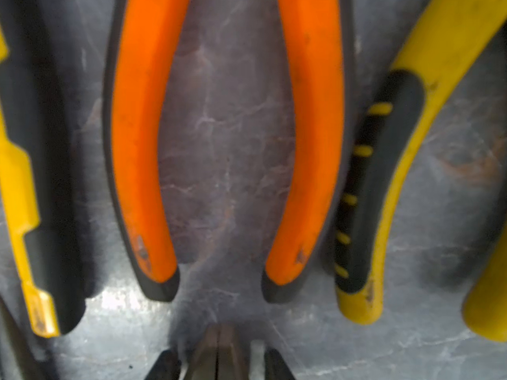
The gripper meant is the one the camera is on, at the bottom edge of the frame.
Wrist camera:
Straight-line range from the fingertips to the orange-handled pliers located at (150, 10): 3.9 inches.
